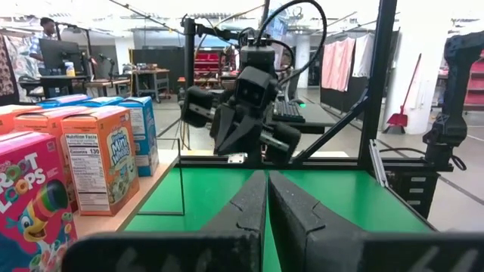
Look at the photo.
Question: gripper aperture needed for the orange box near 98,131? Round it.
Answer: 8 cm

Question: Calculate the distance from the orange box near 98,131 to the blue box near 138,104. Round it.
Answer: 10 cm

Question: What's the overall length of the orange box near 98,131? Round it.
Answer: 13 cm

